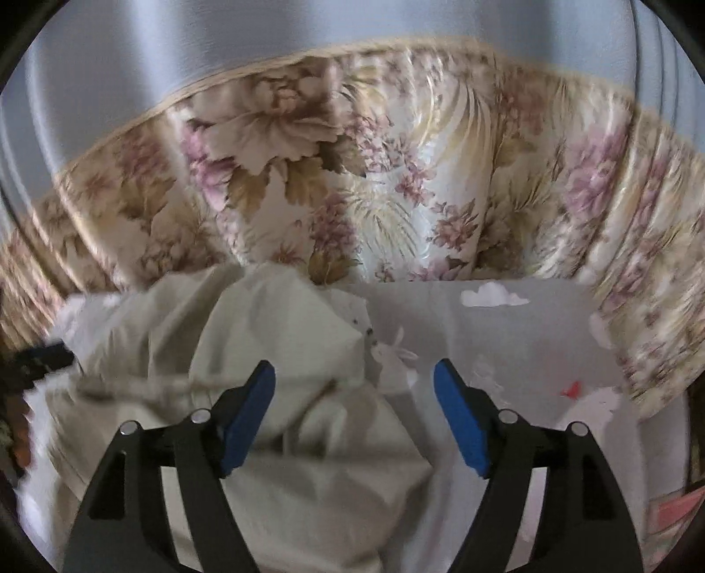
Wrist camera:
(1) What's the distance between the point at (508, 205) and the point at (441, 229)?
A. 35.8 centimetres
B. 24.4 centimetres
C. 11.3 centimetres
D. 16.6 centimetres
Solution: D.
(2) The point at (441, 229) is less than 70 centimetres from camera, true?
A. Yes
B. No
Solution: A.
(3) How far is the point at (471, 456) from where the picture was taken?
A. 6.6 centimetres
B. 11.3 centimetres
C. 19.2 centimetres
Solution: A.
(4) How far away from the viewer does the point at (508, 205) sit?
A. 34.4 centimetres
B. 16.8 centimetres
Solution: A.
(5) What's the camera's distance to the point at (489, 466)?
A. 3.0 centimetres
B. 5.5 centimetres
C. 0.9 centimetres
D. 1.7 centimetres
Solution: B.
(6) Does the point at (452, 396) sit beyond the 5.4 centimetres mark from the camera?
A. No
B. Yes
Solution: B.
